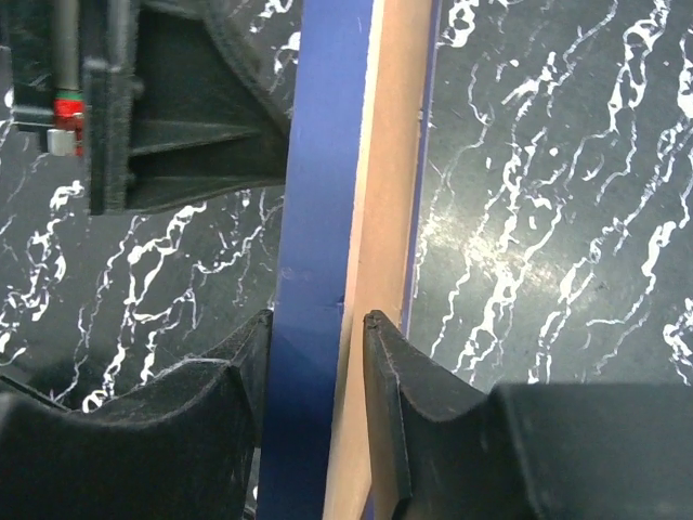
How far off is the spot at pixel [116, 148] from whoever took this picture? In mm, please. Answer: around 126 mm
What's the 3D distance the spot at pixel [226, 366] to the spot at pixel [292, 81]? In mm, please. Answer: around 419 mm
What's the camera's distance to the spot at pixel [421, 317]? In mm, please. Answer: around 451 mm
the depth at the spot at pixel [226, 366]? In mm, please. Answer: around 94 mm
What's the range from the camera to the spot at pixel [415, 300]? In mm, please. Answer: around 451 mm
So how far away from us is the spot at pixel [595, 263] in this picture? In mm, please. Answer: around 431 mm
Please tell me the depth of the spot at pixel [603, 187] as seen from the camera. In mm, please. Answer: around 430 mm
